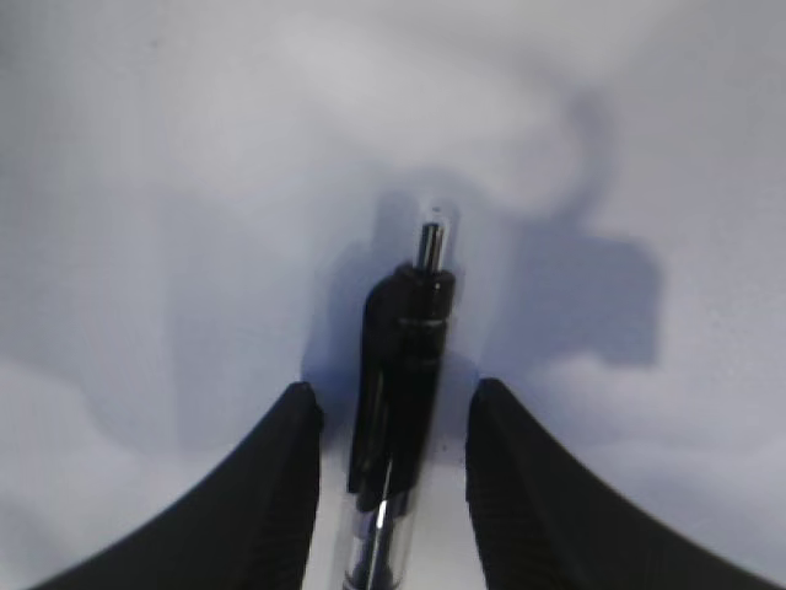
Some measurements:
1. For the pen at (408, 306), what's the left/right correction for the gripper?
right: 0.003m
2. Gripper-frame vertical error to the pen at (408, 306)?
up: 0.024m
